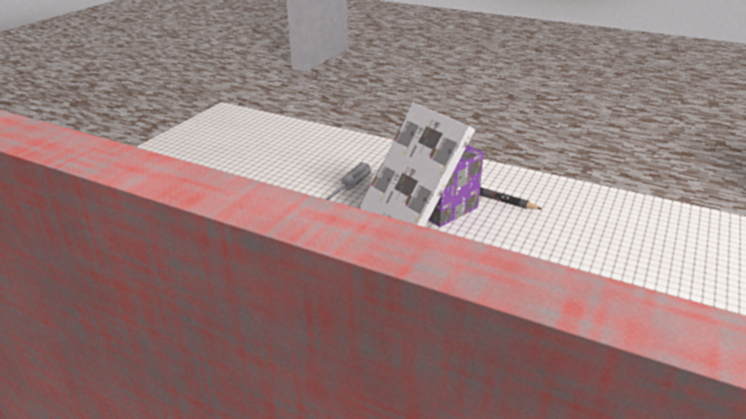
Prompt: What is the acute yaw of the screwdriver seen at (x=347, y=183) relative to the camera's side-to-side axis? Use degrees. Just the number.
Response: 60

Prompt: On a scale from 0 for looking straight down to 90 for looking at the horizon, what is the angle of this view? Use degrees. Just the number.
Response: 58

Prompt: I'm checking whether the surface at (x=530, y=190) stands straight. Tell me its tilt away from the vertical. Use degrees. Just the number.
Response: 90

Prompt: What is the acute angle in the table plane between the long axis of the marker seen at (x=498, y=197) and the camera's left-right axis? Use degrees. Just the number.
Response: 32

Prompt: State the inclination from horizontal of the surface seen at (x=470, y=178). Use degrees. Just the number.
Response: 90

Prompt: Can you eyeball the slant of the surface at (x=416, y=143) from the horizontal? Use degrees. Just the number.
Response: 53

